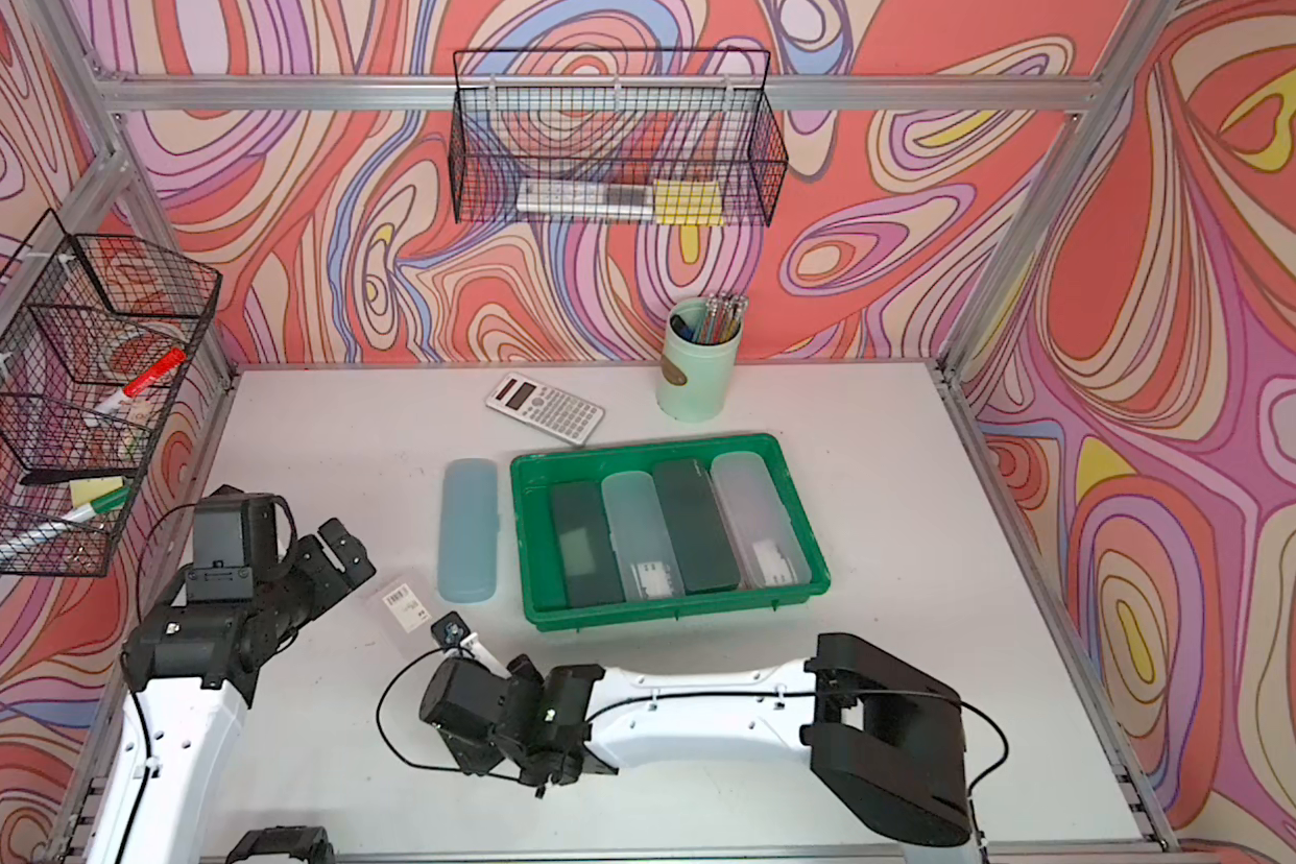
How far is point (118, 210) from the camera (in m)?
0.989
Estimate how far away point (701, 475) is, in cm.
103.5
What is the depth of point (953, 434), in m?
1.150
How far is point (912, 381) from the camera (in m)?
1.222
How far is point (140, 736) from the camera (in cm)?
46.5
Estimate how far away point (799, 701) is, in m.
0.493
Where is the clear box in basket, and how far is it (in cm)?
(617, 198), 83.7 cm
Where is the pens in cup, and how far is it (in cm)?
(722, 314), 106.2 cm
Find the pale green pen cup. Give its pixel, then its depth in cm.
(696, 381), 109.9 cm
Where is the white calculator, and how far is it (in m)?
(567, 416), 1.150 m
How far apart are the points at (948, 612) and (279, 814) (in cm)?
81.8
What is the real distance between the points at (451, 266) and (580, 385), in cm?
26.7
